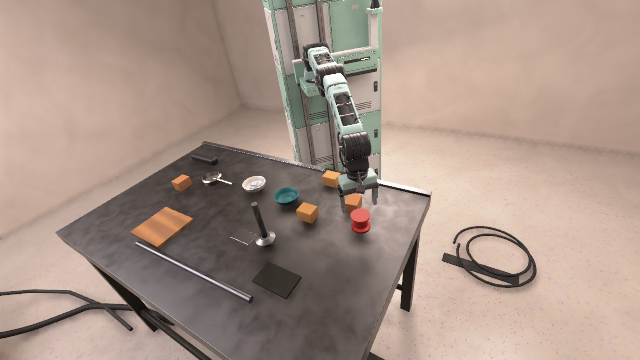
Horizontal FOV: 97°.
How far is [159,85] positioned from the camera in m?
3.308

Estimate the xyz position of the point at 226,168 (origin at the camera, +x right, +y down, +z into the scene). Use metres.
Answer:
(-0.467, -0.057, 1.428)

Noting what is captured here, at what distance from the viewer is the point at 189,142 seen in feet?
11.868

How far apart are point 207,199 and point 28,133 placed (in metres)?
2.412

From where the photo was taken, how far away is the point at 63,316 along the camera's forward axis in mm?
1719

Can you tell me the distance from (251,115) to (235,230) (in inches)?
131.26

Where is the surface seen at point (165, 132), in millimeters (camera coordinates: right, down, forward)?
(-1886, -580, 3488)

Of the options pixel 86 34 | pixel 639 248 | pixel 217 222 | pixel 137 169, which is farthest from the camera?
pixel 137 169

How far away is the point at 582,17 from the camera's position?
2.072 m

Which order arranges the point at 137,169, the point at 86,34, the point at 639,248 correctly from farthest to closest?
the point at 137,169 > the point at 86,34 > the point at 639,248

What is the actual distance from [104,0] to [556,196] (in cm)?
422.8

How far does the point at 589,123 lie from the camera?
2387 mm

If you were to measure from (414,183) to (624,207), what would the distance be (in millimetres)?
1351

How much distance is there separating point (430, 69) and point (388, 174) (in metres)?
1.154

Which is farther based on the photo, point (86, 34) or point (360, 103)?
point (86, 34)

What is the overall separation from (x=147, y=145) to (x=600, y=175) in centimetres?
434.6

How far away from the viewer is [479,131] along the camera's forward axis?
9.418 ft

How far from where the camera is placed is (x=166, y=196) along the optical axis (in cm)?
128.9

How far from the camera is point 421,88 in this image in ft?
9.608

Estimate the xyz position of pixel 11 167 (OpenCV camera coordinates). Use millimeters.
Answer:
(-2605, -106, 2412)

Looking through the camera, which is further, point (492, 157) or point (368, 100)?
point (492, 157)

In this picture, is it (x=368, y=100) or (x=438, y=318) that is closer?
(x=438, y=318)

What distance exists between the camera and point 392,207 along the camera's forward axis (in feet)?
3.452
